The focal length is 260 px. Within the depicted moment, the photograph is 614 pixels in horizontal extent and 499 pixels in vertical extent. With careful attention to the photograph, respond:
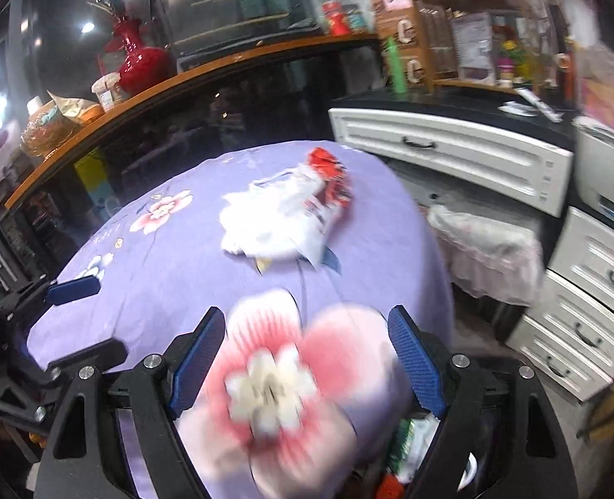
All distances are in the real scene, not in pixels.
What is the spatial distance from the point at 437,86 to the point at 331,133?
90.9 centimetres

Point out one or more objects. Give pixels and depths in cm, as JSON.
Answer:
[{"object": "red wrapper", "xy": [330, 177], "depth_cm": 25.1}, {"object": "big pink flower", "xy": [281, 385], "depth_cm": 14.9}]

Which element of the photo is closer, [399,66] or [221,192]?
[221,192]

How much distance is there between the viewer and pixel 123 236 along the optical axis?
43.6 cm

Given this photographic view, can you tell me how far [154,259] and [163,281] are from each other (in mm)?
71

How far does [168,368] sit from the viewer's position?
0.237ft

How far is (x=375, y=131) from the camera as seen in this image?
69.8cm

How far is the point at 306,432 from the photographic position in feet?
0.397

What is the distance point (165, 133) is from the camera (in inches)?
59.76

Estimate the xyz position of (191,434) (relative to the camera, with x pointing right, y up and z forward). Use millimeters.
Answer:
(-79, -128, 127)

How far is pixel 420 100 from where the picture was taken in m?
0.546

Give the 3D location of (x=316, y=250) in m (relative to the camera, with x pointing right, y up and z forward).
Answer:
(0.009, -0.001, 0.225)

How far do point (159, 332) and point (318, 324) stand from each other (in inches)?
6.18

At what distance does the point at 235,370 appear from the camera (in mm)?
165

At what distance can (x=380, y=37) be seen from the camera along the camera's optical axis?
2.240ft

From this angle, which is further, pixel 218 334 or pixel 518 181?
pixel 518 181

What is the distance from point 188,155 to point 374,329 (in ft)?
5.848

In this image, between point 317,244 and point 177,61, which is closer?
point 317,244
